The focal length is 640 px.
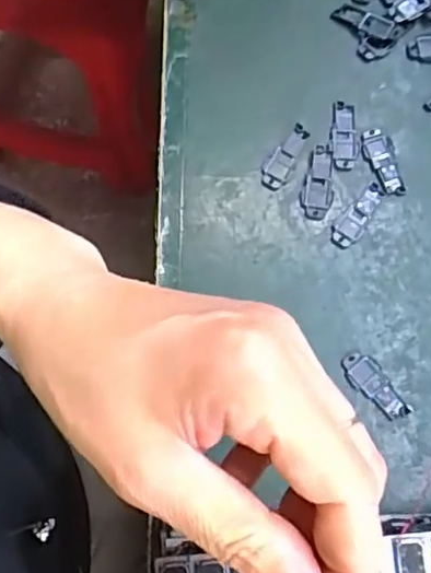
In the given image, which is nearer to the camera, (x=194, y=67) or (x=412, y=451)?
(x=412, y=451)

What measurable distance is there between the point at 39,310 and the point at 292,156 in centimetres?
20.3

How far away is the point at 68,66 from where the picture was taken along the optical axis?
112.4 centimetres

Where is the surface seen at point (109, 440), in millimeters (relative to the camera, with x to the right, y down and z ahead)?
(-30, 43, 179)

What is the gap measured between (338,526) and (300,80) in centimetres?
26.8

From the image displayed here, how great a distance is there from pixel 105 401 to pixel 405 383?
0.203 metres

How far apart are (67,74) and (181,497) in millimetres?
1080

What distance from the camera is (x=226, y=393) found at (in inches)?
6.50

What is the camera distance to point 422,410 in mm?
331

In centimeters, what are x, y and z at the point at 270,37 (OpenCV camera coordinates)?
(3.2, -14.6, 37.2)

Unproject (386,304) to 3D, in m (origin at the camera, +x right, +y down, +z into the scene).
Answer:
(0.090, 0.009, 0.343)

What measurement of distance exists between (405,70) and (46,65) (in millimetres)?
901

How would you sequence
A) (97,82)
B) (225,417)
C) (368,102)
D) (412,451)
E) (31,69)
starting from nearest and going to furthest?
1. (225,417)
2. (412,451)
3. (368,102)
4. (97,82)
5. (31,69)

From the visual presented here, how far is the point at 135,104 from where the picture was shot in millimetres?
814

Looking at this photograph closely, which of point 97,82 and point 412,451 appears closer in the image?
point 412,451

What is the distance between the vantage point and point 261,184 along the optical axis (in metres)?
0.352

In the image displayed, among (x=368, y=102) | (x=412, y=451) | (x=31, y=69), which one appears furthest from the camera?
(x=31, y=69)

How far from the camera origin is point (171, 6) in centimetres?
37.3

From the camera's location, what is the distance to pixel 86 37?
742mm

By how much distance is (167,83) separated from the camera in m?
0.363

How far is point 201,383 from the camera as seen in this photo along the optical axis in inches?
6.61

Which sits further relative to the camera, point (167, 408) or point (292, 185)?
point (292, 185)
